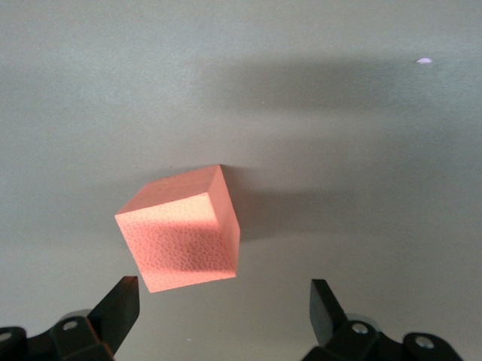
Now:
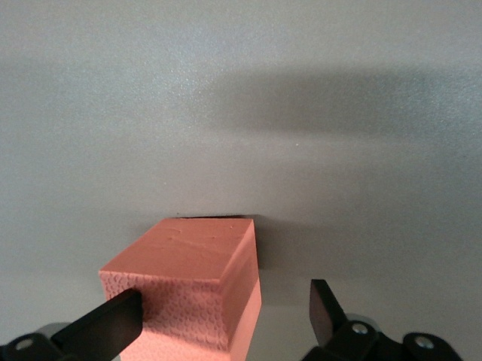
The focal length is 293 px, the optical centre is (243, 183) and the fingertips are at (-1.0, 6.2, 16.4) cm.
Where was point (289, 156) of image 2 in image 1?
[271, 126]
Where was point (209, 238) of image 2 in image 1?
[191, 179]
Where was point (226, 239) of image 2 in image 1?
[204, 176]
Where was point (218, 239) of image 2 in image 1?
[198, 178]
